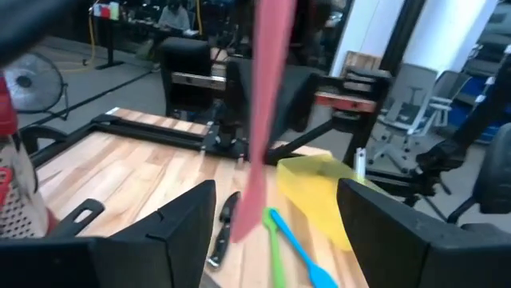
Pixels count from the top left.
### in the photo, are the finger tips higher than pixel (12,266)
yes

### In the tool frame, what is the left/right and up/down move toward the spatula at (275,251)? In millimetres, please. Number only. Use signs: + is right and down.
[22, 280]

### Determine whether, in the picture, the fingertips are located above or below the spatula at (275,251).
above

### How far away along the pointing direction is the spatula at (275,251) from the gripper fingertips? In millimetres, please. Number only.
276

